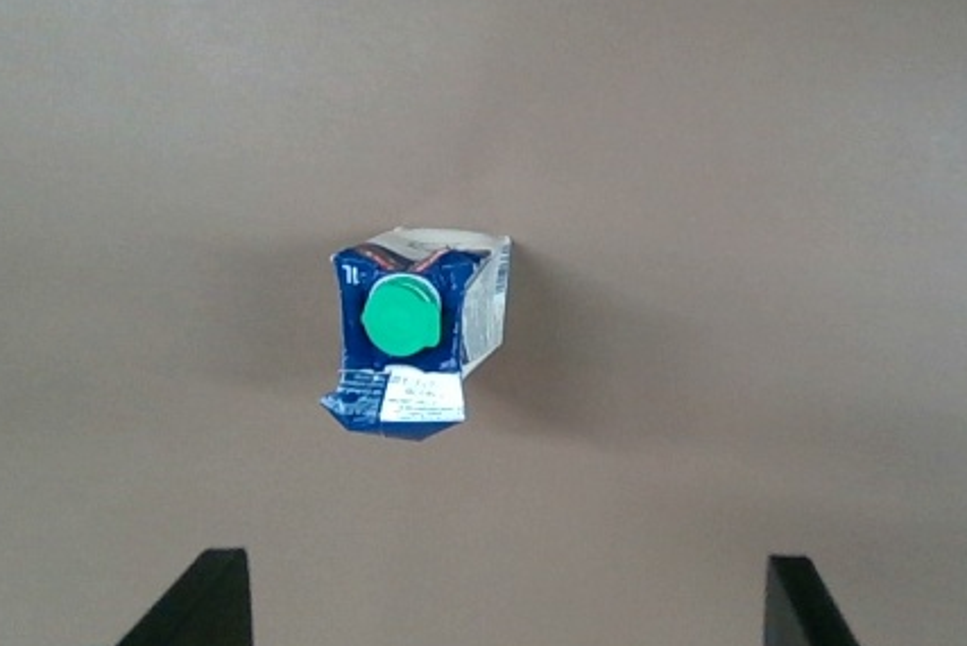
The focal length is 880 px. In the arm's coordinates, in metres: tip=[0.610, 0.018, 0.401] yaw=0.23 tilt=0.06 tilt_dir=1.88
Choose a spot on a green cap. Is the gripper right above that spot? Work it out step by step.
Green cap: pixel (404, 304)
Spot straight below the gripper: (555, 316)
Gap right in the image: about -0.058 m
Gap up in the image: about 0.030 m
Image right, in the arm's axes = (cos(yaw), sin(yaw)) = (cos(0.23), sin(0.23)) = (0.974, 0.228)
Image up, in the arm's axes = (-sin(yaw), cos(yaw)) = (-0.228, 0.974)
Move = gap right * image right + gap up * image up = -0.058 * (0.974, 0.228) + 0.030 * (-0.228, 0.974) = (-0.063, 0.016) m
New position = tip + move = (0.610, 0.018) + (-0.063, 0.016) = (0.547, 0.034) m
Length of the move = sqrt((-0.063)^2 + 0.016^2) = 0.065 m
Lined up (within 0.02 m)? 0.065 >= 0.02, so no
